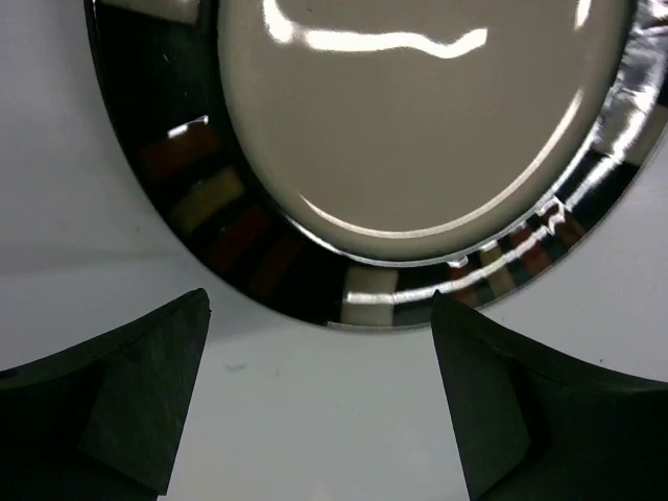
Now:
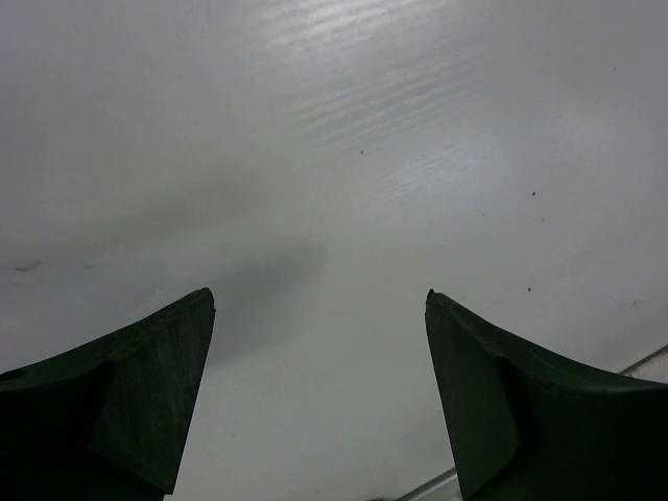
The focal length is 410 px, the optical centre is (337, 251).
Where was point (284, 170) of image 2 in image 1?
hidden
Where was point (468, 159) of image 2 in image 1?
[569, 333]
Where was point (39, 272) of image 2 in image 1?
[244, 374]
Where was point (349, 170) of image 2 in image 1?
hidden
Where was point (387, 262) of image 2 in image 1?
hidden
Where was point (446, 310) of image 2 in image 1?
on the gripper
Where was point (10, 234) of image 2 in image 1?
[241, 345]
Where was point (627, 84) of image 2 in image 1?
out of view
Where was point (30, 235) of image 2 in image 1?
[254, 347]
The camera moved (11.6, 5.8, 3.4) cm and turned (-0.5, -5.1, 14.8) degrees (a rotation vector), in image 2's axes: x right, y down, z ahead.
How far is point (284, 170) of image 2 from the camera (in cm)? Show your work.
Same point in image 1: hidden, so can't triangulate
Depth by eye ≈ 19.0 cm
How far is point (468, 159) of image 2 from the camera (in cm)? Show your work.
Same point in image 1: (569, 333)
Lens distortion: small
With the camera's turn undone = (569, 333) rotated by (0.5, 5.1, -14.8) degrees = (633, 264)
Shift in x = 633 - 468 = 165 px
Pixels from centre = 633 - 337 = 296 px
Depth = (focal length · move right - pixels from centre · move ahead) / shift = (410 · 11.6 - 296 · 3.4) / 165 = (4756 - 1006.4) / 165 = 3749.6 / 165 = 22.7 cm
